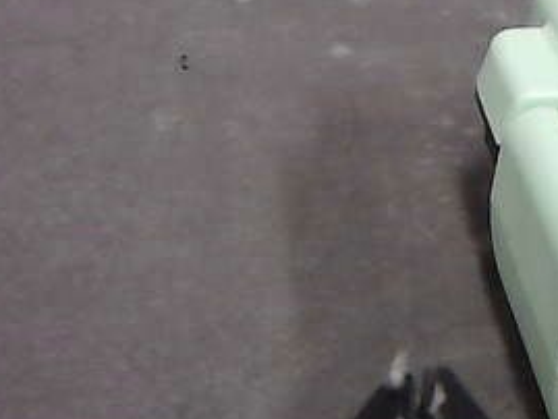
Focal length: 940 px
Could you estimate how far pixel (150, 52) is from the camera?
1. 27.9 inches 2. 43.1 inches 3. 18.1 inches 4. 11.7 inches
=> 3
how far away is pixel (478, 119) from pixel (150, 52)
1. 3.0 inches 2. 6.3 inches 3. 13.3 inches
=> 2
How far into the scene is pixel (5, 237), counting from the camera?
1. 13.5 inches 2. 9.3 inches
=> 1
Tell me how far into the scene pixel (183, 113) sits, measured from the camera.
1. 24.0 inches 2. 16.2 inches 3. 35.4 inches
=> 2
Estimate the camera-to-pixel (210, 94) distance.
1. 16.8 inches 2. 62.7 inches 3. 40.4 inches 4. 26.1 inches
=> 1
